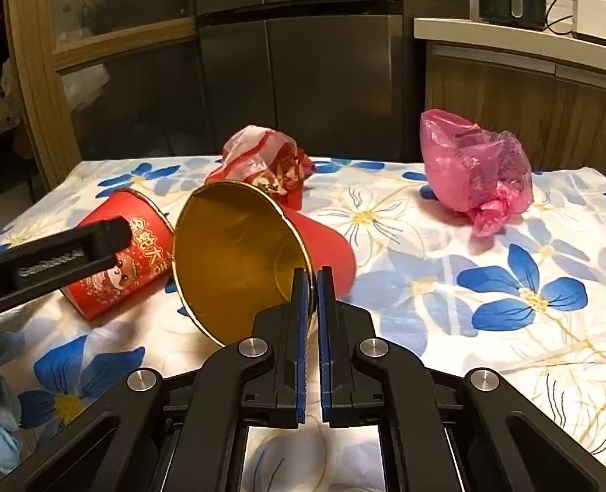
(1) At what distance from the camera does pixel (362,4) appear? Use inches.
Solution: roughly 24.6 inches
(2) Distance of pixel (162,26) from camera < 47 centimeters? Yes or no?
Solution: no
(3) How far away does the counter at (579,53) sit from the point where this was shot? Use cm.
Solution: roughly 47.6 centimeters
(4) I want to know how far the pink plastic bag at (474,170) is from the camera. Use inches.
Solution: roughly 9.8 inches
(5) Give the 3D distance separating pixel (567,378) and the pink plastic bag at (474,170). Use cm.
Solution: roughly 17.0 centimeters
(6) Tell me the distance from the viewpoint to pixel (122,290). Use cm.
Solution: roughly 21.0 centimeters
